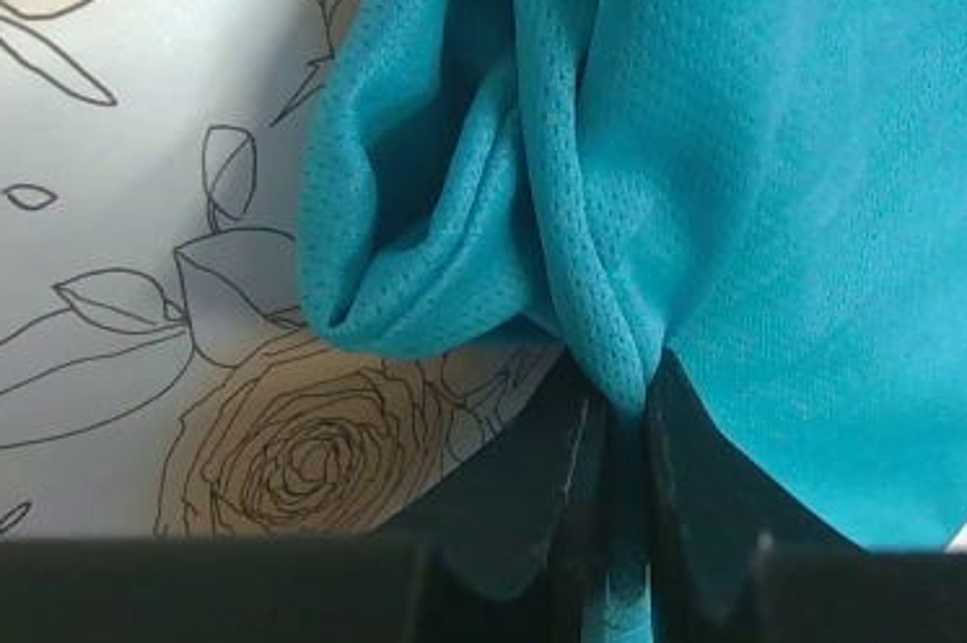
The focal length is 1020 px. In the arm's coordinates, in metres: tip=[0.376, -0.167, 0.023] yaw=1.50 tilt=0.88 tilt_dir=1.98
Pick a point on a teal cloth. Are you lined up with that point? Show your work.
Teal cloth: pixel (802, 45)
Going straight down, the gripper lands at: (590, 348)
Error right in the picture ≈ 0.016 m
Error up in the picture ≈ 0.049 m
Picture right, in the arm's axes = (cos(yaw), sin(yaw)) = (cos(1.50), sin(1.50)) = (0.071, 0.997)
Picture up, in the arm's axes = (-sin(yaw), cos(yaw)) = (-0.997, 0.071)
Move = error right × picture right + error up × picture up = 0.016 × (0.071, 0.997) + 0.049 × (-0.997, 0.071) = (-0.048, 0.019) m
Goal = tip + move = (0.376, -0.167) + (-0.048, 0.019) = (0.328, -0.148) m
Distance to move = √((-0.048)² + 0.019²) = 0.052 m
Lined up (within 0.02 m)? 0.052 ≥ 0.02, so no
